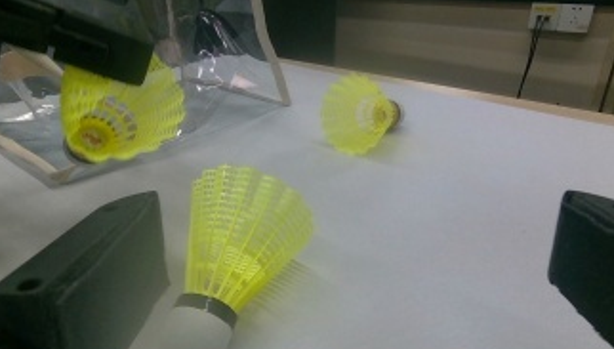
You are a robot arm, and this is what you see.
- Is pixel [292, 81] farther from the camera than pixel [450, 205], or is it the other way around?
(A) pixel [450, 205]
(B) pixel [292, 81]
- B
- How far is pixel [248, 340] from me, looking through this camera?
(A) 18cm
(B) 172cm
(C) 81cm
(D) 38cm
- A
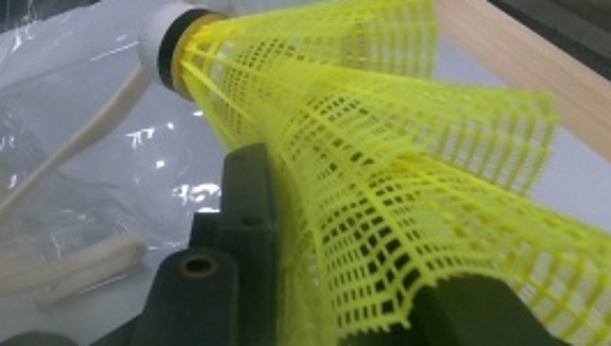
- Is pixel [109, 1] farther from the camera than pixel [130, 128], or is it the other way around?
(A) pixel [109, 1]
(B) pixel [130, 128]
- A
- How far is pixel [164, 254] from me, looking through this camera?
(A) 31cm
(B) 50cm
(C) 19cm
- A
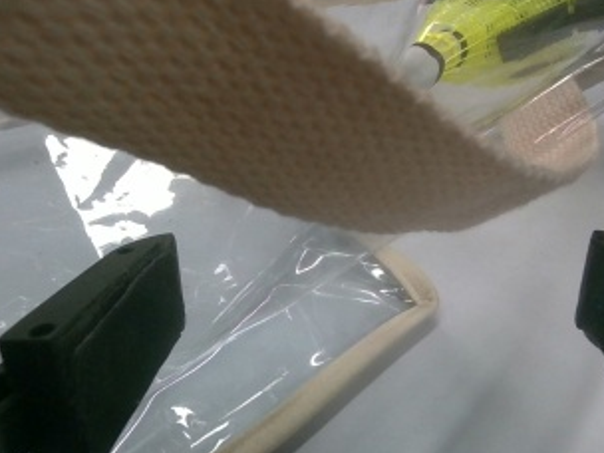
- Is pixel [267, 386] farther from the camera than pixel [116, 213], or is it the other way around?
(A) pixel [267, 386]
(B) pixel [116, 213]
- B
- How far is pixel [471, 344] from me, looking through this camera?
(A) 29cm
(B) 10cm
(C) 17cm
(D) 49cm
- C
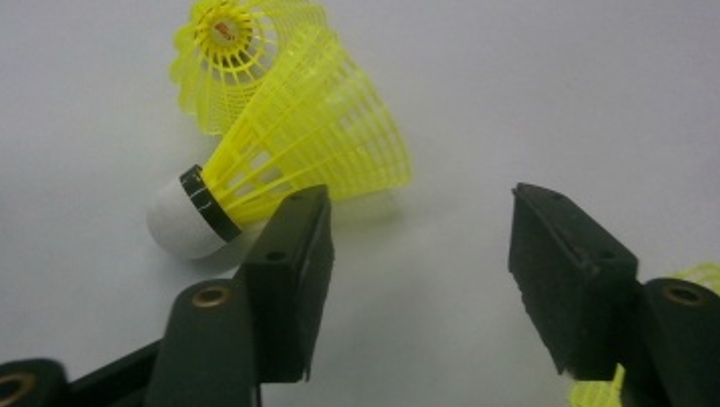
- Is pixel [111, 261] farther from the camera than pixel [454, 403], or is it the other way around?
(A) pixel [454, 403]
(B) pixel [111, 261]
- B
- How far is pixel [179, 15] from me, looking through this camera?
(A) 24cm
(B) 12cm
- A
